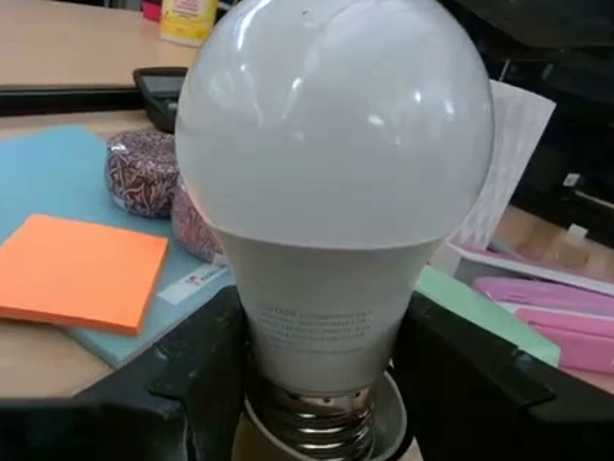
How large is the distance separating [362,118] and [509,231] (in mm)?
420

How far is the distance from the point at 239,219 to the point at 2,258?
0.19 m

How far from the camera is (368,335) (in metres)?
0.09

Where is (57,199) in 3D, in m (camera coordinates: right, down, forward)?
(-0.154, -0.019, 0.275)

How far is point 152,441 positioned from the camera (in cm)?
4.5

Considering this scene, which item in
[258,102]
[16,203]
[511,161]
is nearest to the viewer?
[258,102]

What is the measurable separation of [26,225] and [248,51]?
217 mm

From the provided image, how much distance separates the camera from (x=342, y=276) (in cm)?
7.5

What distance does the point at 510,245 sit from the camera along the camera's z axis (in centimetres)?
41.3

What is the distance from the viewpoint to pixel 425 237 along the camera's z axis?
0.07 meters

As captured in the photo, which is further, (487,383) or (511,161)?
(511,161)

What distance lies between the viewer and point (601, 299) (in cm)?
29.6

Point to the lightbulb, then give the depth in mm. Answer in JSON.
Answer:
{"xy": [333, 190], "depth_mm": 67}

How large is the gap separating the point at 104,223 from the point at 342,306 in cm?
22.4

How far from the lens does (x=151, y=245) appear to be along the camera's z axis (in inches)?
9.72

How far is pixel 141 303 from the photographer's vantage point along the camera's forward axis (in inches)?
8.07

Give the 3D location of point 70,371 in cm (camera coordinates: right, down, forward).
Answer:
(-9.3, 5.5, 17.6)

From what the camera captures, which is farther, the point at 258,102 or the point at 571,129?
the point at 571,129
